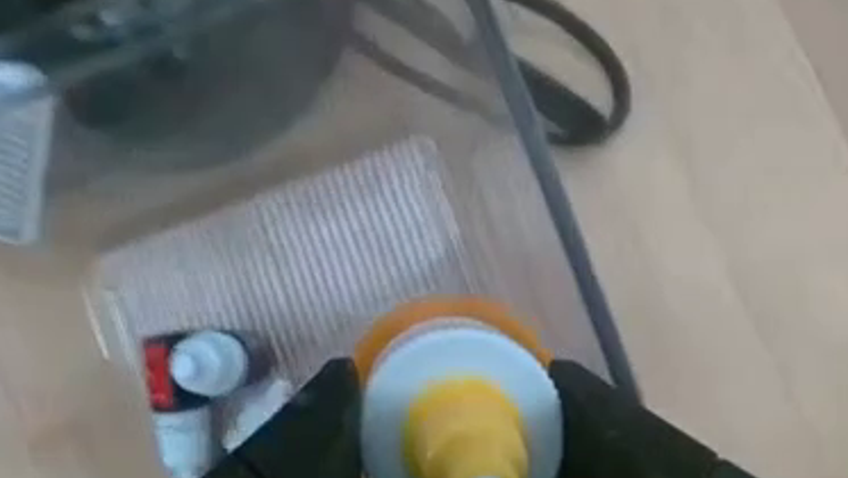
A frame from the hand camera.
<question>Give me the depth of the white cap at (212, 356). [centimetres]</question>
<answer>Close to 21.2 cm.</answer>
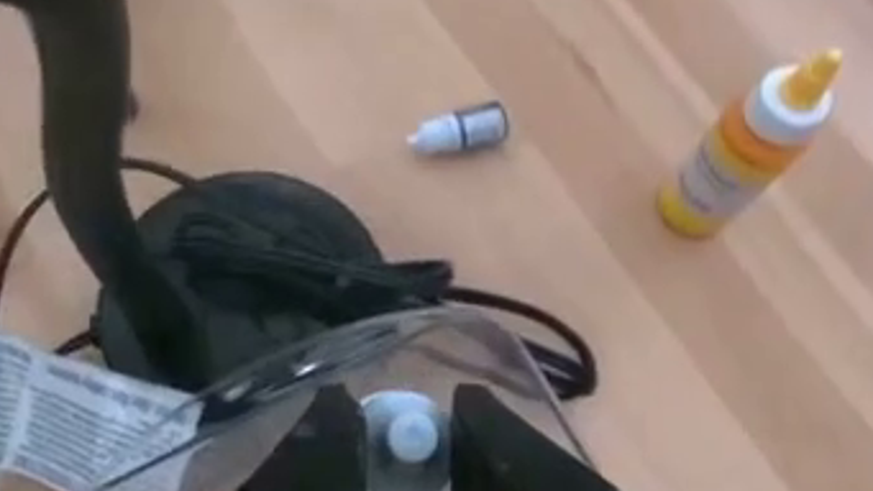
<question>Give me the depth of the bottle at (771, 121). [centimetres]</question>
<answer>Close to 31.0 cm.</answer>
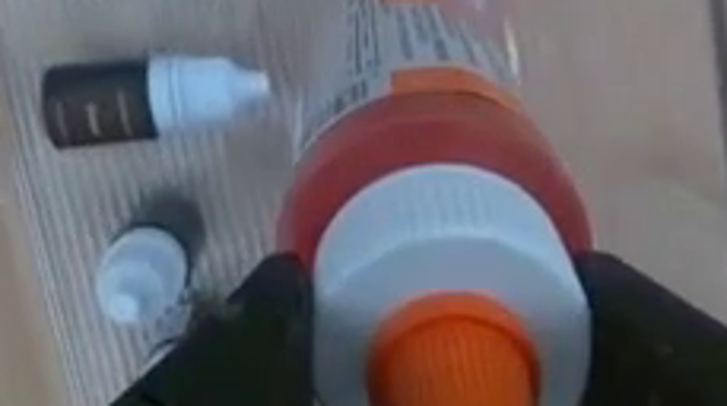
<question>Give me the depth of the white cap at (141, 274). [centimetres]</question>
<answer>Close to 20.9 cm.</answer>
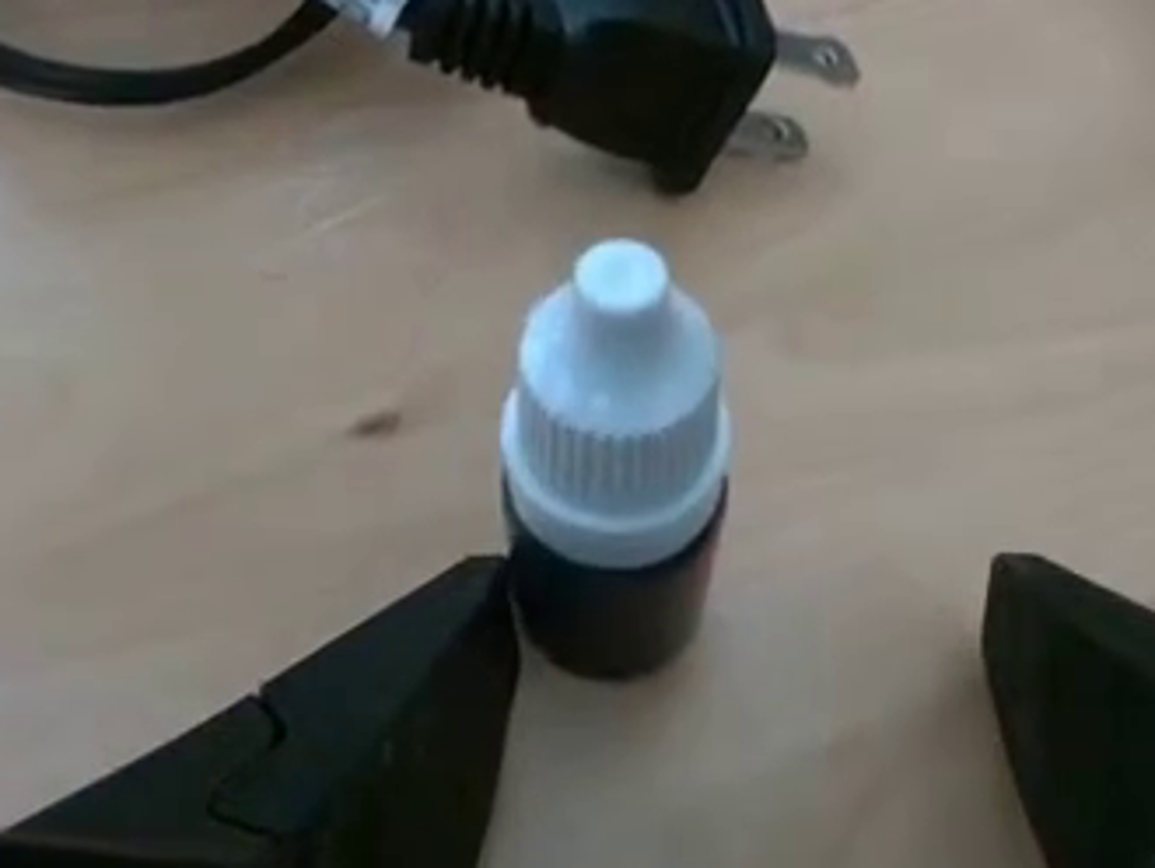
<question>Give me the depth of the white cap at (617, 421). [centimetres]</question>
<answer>Close to 7.8 cm.</answer>
